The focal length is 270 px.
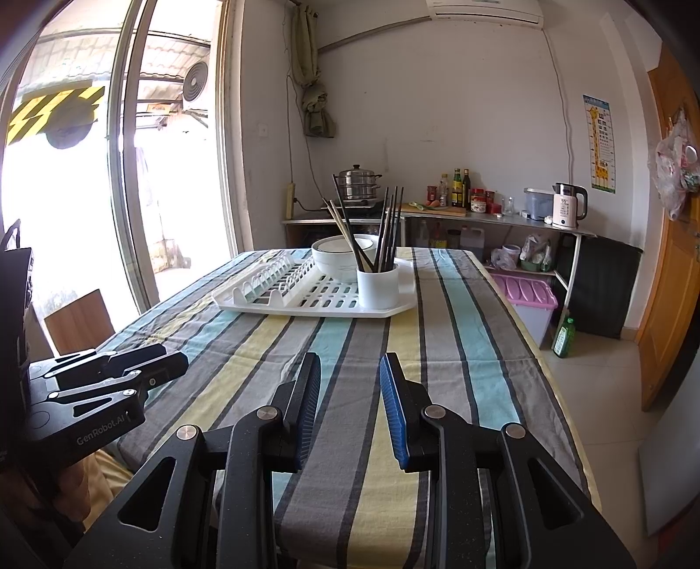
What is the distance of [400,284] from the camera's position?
513 millimetres

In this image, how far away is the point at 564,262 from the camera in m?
1.254

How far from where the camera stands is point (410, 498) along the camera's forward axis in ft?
0.516

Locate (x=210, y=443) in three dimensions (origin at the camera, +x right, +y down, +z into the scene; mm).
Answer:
(-43, 47, 67)

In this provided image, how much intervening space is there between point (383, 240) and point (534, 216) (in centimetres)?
134.9

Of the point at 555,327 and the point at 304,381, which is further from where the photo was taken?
the point at 555,327

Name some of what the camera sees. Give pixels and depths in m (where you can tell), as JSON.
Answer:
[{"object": "white drying rack tray", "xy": [315, 306], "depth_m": 0.450}, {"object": "wooden chair", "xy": [81, 317]}, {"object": "white bowl", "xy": [339, 256], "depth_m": 0.493}, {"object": "green bottle", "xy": [563, 337], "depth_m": 1.143}, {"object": "white cup", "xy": [378, 286], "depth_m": 0.408}, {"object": "counter", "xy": [481, 216], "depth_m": 1.257}]

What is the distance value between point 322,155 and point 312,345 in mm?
1819

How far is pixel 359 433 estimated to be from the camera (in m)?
0.226

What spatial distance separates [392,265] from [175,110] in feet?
11.093

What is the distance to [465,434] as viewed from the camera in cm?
6.5

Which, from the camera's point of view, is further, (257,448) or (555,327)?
(555,327)

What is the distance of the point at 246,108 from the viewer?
114.8cm

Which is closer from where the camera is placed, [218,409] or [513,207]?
[218,409]

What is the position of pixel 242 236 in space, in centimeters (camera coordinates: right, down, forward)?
(-60.1, -32.9, 143.1)

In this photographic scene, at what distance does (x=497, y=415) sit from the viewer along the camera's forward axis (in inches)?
8.64

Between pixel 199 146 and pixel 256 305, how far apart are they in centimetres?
273.9

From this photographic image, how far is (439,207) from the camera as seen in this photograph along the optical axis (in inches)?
55.95
